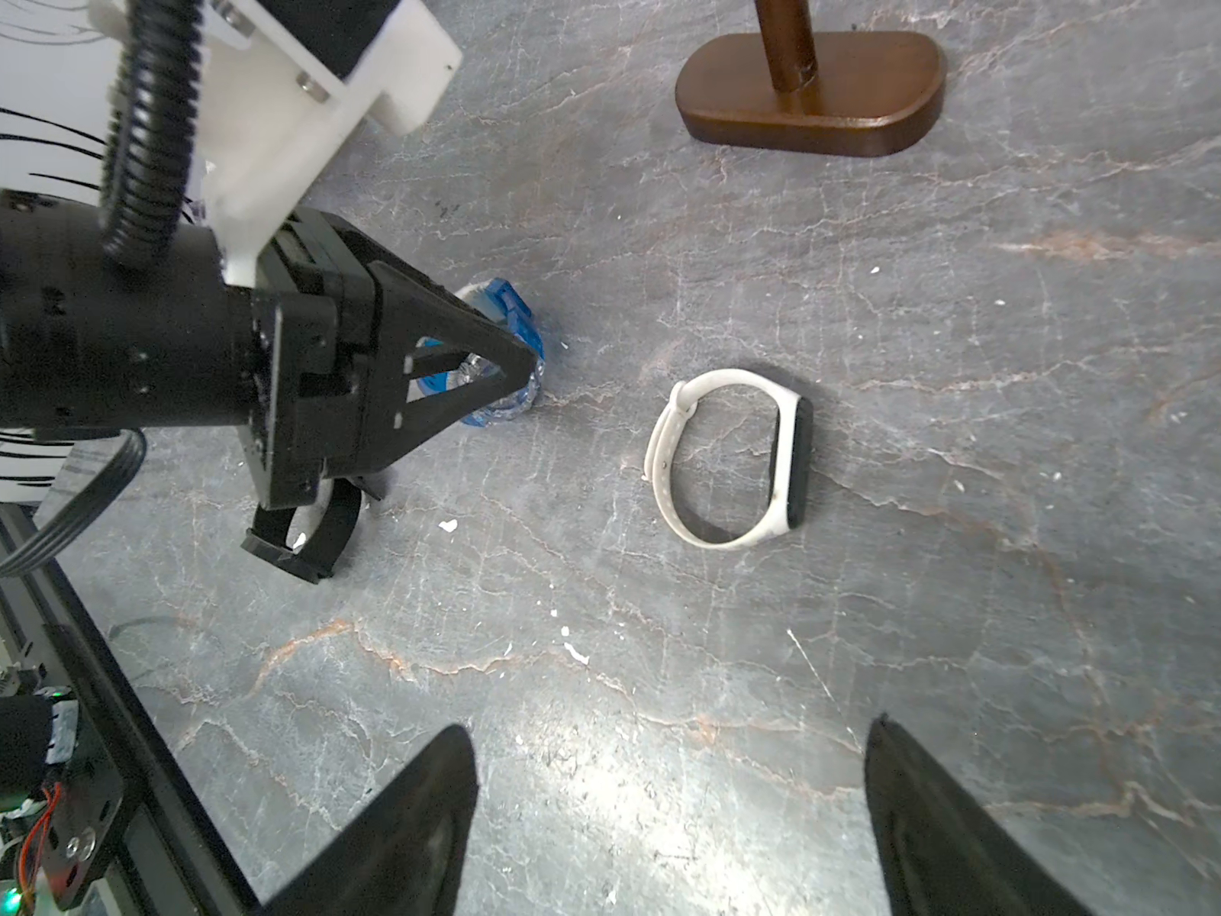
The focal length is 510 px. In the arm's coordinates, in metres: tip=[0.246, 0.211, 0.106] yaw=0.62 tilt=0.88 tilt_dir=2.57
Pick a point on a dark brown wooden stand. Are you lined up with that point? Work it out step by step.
Dark brown wooden stand: pixel (852, 100)
Going straight down, the gripper lands at: (790, 700)
Error right in the picture ≈ 0.046 m
Error up in the picture ≈ 0.219 m
Picture right, in the arm's axes = (cos(yaw), sin(yaw)) = (cos(0.62), sin(0.62)) = (0.814, 0.581)
Picture up, in the arm's axes = (-sin(yaw), cos(yaw)) = (-0.581, 0.814)
Move = error right × picture right + error up × picture up = 0.046 × (0.814, 0.581) + 0.219 × (-0.581, 0.814) = (-0.090, 0.205) m
Goal = tip + move = (0.246, 0.211) + (-0.090, 0.205) = (0.156, 0.416) m
Distance to move = √((-0.090)² + 0.205²) = 0.224 m
Lined up (within 0.02 m)? 0.224 ≥ 0.02, so no
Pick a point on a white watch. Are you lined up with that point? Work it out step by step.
White watch: pixel (797, 414)
Going straight down, the gripper lands at: (790, 700)
Error right in the picture ≈ 0.013 m
Error up in the picture ≈ 0.090 m
Picture right, in the arm's axes = (cos(yaw), sin(yaw)) = (cos(0.62), sin(0.62)) = (0.814, 0.581)
Picture up, in the arm's axes = (-sin(yaw), cos(yaw)) = (-0.581, 0.814)
Move = error right × picture right + error up × picture up = 0.013 × (0.814, 0.581) + 0.090 × (-0.581, 0.814) = (-0.042, 0.081) m
Goal = tip + move = (0.246, 0.211) + (-0.042, 0.081) = (0.204, 0.292) m
Distance to move = √((-0.042)² + 0.081²) = 0.091 m
Lined up (within 0.02 m)? 0.091 ≥ 0.02, so no
